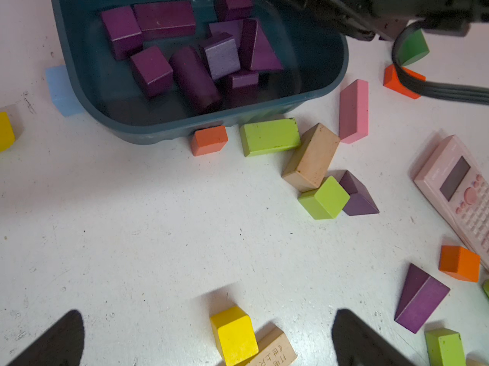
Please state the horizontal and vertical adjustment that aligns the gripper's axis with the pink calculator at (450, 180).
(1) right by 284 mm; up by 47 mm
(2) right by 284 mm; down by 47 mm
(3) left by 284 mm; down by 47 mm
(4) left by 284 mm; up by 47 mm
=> (2)
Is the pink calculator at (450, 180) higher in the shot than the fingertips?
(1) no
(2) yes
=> (2)
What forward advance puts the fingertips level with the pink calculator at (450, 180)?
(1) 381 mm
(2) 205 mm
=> (2)
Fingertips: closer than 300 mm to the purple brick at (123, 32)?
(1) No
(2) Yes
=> (2)
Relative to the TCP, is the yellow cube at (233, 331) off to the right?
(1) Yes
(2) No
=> (1)
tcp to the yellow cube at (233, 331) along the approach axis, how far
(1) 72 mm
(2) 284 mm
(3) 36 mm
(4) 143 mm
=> (1)
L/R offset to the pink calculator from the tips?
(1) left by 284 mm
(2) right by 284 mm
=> (2)
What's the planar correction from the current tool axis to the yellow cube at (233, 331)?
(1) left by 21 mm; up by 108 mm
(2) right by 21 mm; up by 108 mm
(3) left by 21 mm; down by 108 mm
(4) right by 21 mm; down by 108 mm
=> (4)
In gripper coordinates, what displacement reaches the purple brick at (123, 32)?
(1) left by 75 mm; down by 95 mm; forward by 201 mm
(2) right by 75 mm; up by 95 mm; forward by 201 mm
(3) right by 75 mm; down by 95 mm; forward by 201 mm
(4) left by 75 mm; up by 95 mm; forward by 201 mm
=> (4)
